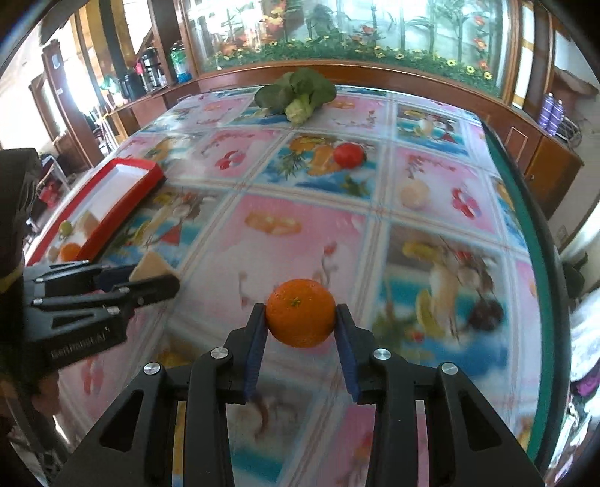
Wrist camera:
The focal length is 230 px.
### where is the tomato at (x=348, y=154) relative to the orange at (x=300, y=308) in camera left/right, up/down, forward/back terms?
Right 5.2 centimeters, up 12.6 centimeters, forward 11.9 centimeters

### Is the orange at (x=300, y=308) narrow enough to go between the gripper's fingers at their full opening of 6 centimeters?
Yep

